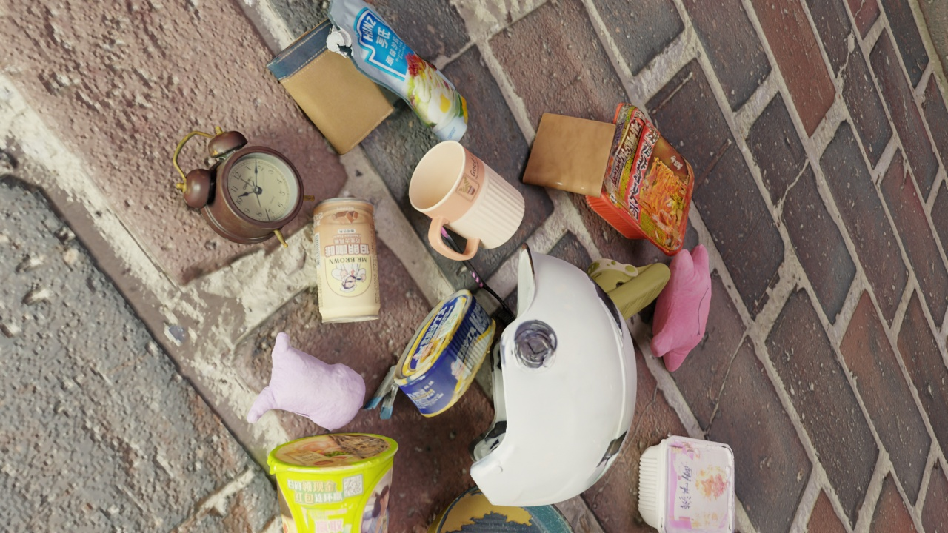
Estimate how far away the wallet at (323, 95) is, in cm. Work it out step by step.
Edge pixels: (296, 40), (371, 131)
Actual span ~ 12.1 cm
Apparent span = sqrt((371 - 296)**2 + (131 - 40)**2) = 118 px
Focal length ~ 680 px
Distance = focal length * actual span / apparent span = 680 * 12.1 / 118 = 69.7 cm
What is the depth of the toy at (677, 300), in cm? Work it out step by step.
Edge pixels: (695, 246), (672, 372)
Actual span ~ 18.7 cm
Apparent span = sqrt((695 - 672)**2 + (372 - 246)**2) = 128 px
Distance = focal length * actual span / apparent span = 680 * 18.7 / 128 = 99.3 cm
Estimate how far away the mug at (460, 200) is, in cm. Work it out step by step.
Edge pixels: (416, 166), (507, 241)
Actual span ~ 13.0 cm
Apparent span = sqrt((507 - 416)**2 + (241 - 166)**2) = 118 px
Distance = focal length * actual span / apparent span = 680 * 13.0 / 118 = 74.9 cm
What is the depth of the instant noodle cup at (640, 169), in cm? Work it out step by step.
Edge pixels: (653, 125), (617, 231)
Actual span ~ 16.0 cm
Apparent span = sqrt((653 - 617)**2 + (231 - 125)**2) = 112 px
Distance = focal length * actual span / apparent span = 680 * 16.0 / 112 = 97.1 cm
